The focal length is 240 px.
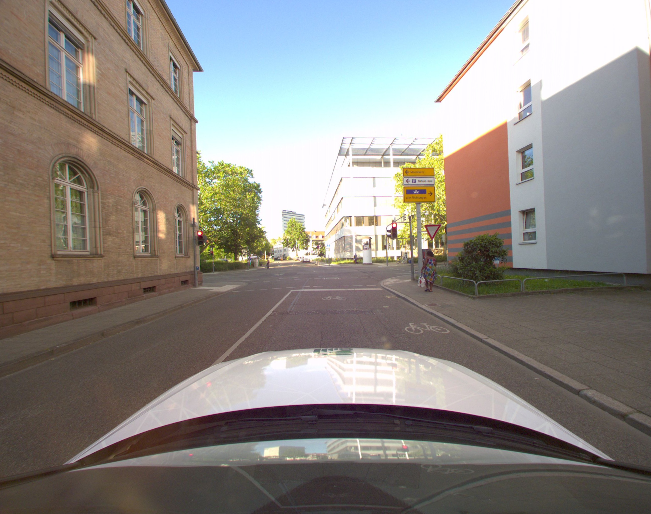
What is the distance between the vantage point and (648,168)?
7.23 metres

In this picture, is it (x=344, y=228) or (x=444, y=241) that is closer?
(x=444, y=241)

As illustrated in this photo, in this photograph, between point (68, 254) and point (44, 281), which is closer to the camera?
point (44, 281)

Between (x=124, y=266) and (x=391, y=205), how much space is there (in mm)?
37152

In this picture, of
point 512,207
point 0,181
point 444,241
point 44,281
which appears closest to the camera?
point 0,181

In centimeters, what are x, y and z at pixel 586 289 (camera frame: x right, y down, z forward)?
(784, 102, 746)

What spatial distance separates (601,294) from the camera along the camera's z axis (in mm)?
6905

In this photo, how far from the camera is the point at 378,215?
4792 centimetres

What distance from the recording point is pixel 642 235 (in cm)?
724

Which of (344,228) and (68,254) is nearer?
(68,254)

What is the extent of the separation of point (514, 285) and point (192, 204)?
16.2 metres

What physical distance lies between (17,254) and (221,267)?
3003cm

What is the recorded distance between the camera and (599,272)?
8.48 m

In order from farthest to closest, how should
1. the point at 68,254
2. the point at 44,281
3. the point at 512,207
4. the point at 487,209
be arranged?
the point at 487,209
the point at 512,207
the point at 68,254
the point at 44,281

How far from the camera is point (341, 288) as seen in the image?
37.7 feet

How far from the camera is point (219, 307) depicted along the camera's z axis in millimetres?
8323

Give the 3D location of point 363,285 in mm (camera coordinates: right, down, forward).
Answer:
(1744, 1539, 12584)

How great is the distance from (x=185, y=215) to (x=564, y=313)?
16.1 m

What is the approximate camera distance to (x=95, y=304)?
299 inches

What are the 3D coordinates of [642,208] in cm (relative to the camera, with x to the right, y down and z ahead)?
(926, -137, 723)

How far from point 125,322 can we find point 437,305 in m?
8.60

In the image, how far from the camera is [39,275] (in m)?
6.01

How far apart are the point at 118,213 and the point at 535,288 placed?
14.3 m
